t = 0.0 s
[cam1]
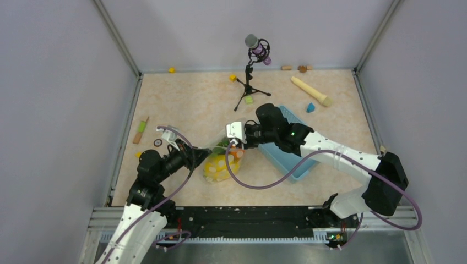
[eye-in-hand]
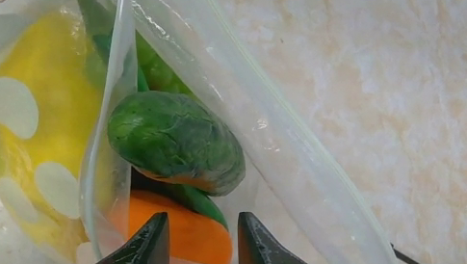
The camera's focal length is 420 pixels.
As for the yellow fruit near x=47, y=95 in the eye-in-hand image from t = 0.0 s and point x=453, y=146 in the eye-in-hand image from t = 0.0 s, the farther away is point x=453, y=146 in the eye-in-hand image from t = 0.0 s.
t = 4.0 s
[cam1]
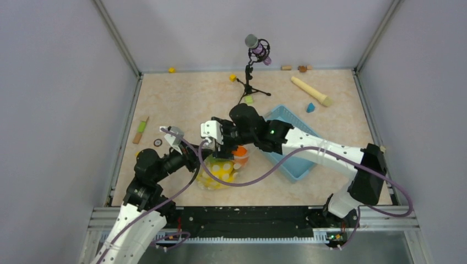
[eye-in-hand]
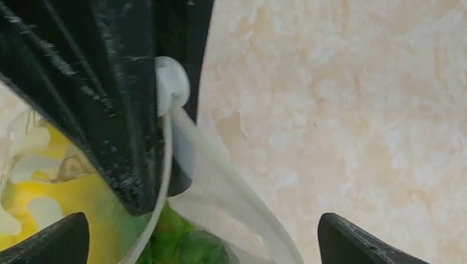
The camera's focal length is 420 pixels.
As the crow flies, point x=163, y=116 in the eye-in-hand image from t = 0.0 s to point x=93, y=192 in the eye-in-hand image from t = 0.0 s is 5 cm.
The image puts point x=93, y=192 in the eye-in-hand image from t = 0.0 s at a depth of 16 cm.
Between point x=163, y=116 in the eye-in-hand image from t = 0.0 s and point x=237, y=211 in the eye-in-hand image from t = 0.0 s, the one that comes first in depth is point x=163, y=116 in the eye-in-hand image from t = 0.0 s.
